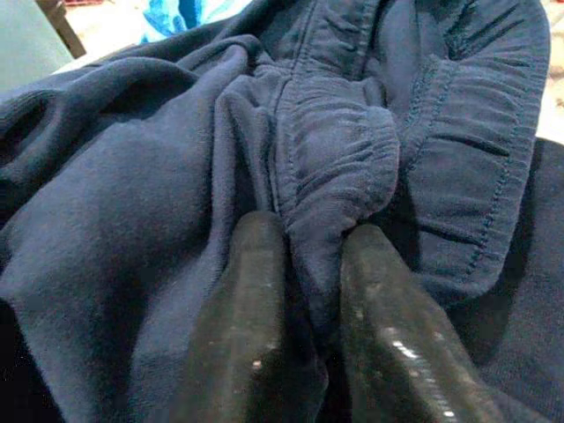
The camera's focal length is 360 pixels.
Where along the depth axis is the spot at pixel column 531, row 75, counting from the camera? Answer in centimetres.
I'd say 11.9cm.

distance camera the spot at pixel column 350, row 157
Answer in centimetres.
Depth: 9.5cm.

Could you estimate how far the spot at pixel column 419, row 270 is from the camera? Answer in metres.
The depth is 0.095m.

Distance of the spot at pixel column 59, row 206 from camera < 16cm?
Yes.

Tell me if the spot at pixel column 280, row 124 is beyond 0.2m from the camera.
No.

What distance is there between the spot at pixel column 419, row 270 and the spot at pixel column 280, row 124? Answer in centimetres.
6.0cm or so.

